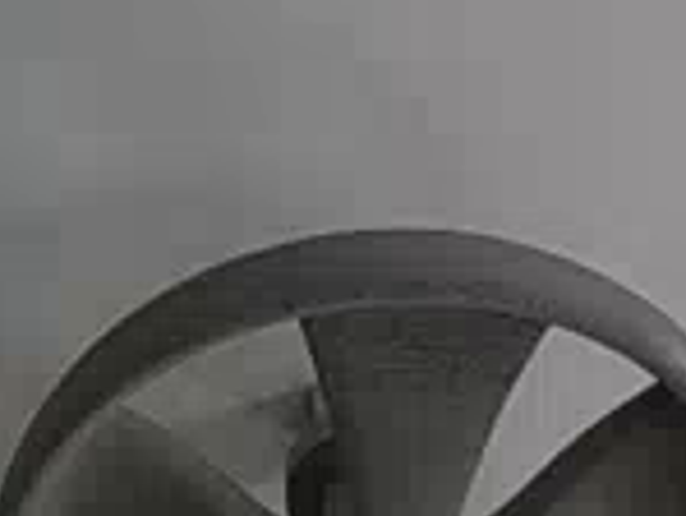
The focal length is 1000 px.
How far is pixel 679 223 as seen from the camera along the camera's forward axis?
47.9 cm

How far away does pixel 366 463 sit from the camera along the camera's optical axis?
0.348 m

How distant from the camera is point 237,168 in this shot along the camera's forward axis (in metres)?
0.451

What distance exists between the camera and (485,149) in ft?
1.505

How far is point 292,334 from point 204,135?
0.103 m

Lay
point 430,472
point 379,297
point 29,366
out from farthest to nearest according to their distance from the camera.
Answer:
point 29,366, point 430,472, point 379,297

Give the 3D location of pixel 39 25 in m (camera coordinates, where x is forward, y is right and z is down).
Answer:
(0.424, -0.129, -0.099)

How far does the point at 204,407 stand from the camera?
0.487 m

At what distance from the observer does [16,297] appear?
461mm

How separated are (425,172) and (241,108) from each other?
8.9 cm

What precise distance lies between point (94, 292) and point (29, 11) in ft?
0.421

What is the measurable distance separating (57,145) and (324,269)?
19.2cm

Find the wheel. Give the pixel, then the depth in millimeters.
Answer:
(425, 403), 339 millimeters

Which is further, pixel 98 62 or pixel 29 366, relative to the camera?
pixel 29 366

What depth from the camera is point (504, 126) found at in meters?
0.456

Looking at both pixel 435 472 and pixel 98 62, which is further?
pixel 98 62

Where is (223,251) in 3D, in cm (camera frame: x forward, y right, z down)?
(46.3, -5.5, -0.3)

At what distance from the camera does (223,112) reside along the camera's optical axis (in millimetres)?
443
